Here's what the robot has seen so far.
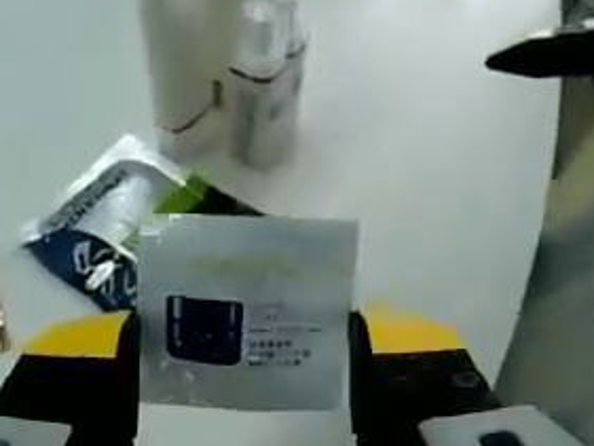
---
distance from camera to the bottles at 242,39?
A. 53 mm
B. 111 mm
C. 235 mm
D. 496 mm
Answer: C. 235 mm
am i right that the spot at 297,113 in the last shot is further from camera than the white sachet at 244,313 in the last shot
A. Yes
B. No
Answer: A. Yes
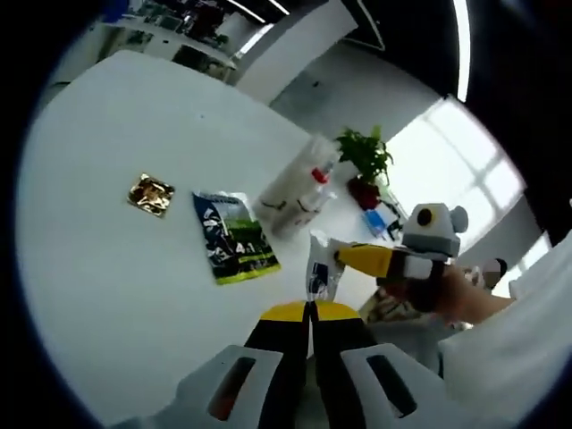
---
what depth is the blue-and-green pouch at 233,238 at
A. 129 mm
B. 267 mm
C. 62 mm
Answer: B. 267 mm
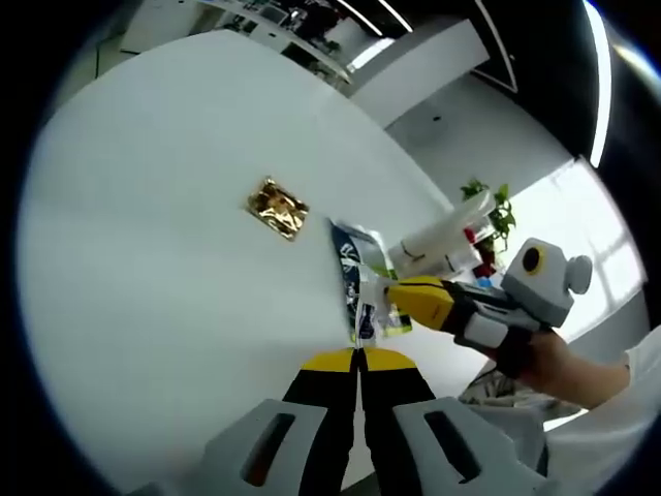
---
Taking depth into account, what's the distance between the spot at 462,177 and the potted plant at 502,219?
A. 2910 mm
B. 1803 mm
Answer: B. 1803 mm
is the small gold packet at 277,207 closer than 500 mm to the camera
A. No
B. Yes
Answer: B. Yes
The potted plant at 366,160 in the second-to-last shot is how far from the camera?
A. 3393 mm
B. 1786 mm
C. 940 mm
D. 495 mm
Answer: C. 940 mm
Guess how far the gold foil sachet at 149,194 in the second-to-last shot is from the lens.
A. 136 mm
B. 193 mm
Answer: B. 193 mm
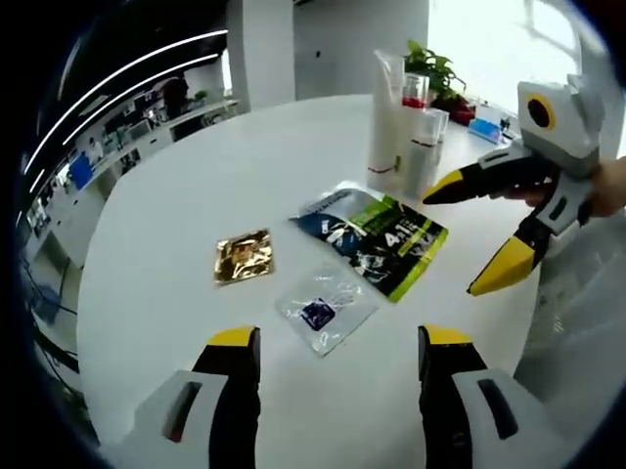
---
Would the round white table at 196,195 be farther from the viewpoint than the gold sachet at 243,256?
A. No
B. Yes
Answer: B. Yes
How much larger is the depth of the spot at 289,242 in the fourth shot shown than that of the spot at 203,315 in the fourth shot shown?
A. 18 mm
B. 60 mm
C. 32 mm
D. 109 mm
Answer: B. 60 mm
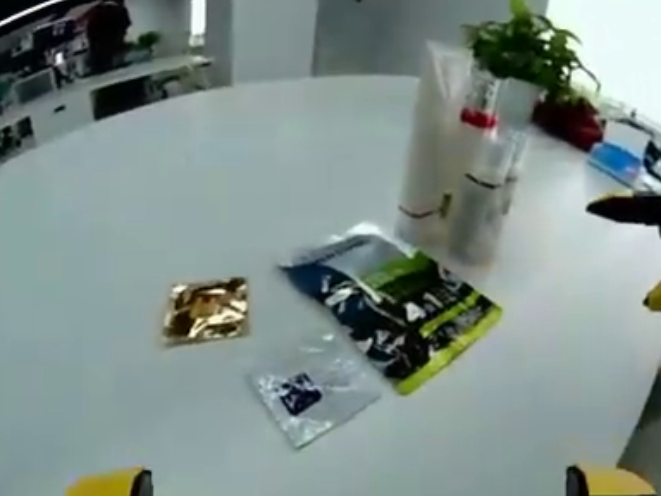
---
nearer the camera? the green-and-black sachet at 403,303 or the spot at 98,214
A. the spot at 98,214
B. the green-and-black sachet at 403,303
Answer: B. the green-and-black sachet at 403,303
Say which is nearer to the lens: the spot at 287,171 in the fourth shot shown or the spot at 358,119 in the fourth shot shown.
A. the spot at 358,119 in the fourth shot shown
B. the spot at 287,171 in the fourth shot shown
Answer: B. the spot at 287,171 in the fourth shot shown
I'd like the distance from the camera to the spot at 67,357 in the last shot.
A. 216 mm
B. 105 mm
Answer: A. 216 mm
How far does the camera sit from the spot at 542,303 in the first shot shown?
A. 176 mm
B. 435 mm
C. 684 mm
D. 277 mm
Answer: D. 277 mm
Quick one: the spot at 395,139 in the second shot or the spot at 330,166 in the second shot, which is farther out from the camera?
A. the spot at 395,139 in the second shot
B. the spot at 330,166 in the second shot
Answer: A. the spot at 395,139 in the second shot
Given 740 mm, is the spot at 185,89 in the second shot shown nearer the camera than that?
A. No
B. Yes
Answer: B. Yes
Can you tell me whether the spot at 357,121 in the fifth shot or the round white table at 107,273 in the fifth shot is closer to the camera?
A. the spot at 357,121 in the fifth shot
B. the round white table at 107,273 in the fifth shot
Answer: B. the round white table at 107,273 in the fifth shot
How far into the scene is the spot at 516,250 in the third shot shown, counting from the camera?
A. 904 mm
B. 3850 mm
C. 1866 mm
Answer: C. 1866 mm
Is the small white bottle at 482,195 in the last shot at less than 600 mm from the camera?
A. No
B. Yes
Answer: B. Yes
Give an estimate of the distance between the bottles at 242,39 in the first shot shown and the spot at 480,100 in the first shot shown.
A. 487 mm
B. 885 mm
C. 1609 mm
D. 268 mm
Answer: D. 268 mm
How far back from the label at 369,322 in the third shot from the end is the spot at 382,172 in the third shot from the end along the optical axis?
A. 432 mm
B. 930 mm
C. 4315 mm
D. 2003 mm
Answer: A. 432 mm
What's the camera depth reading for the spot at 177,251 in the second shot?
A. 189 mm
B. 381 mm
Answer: A. 189 mm
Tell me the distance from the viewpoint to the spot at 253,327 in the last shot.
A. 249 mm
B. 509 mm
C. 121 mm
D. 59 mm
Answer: A. 249 mm
